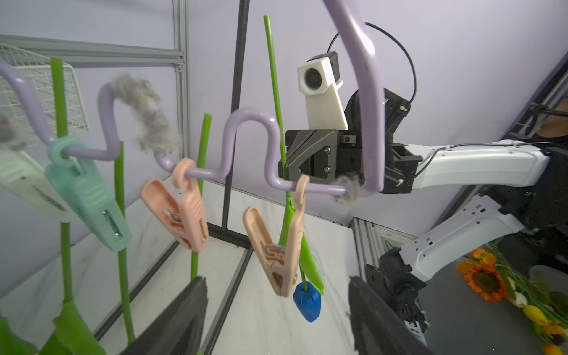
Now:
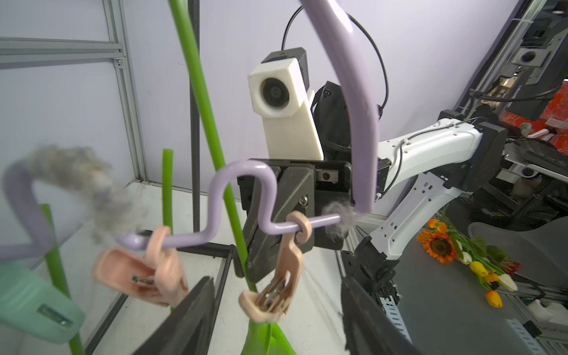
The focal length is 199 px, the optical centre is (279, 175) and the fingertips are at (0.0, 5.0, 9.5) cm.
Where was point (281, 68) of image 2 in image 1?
[317, 62]
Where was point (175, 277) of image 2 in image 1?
[195, 212]
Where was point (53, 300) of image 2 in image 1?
[114, 211]
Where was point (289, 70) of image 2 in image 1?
[322, 63]
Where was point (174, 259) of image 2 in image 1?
[196, 196]
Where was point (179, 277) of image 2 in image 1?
[199, 217]
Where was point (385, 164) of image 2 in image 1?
[415, 158]
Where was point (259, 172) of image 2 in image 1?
[263, 117]
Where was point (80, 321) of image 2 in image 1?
[127, 238]
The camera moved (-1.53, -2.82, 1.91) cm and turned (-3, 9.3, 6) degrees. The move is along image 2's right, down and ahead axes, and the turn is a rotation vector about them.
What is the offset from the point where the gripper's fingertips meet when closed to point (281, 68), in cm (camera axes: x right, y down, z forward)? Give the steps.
Same point in image 1: (317, 62)
Lens distortion: small, but non-square pixels can throw off triangulation
Depth by eye ≈ 12.8 cm
Right of the camera ≈ 0.1 cm
Down from the camera ≈ -6.4 cm
Offset = (right, down, depth) - fingertips = (0.1, -6.4, 12.8) - (0.0, 5.0, 9.5) = (0.1, -11.4, 3.3) cm
Between the fingers? no
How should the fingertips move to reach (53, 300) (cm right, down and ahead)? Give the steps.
Same point in image 1: (114, 211)
Lens distortion: small
Corrected for the turn = (114, 211) rotated by (3, -9.3, -6) degrees = (58, 227)
Parallax in y = 227 - 300 = -73 px
Pixels from centre = 227 - 175 = 52 px
Depth = (focal length × move down - pixels from centre × move ahead) / parallax = (199 × (-2.82) - 52 × 1.91) / (-73) = (-561.18 - 99.32) / (-73) = -660.5 / (-73) = 9.0 cm
Right of the camera ≈ -10.3 cm
Down from the camera ≈ 5.4 cm
Offset = (right, down, depth) - fingertips = (-10.3, 5.4, 9.0) - (0.0, 5.0, 9.5) = (-10.3, 0.4, -0.5) cm
Between the fingers? no
